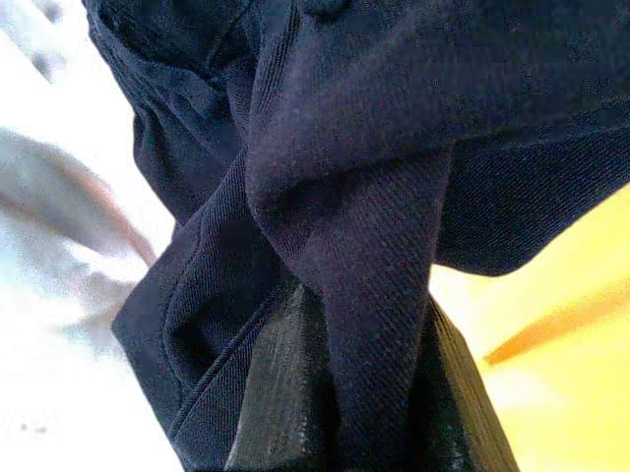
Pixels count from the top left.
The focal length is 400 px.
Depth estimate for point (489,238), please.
0.080 m, roughly.
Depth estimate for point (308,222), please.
0.066 m, roughly.
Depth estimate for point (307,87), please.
0.063 m, roughly.
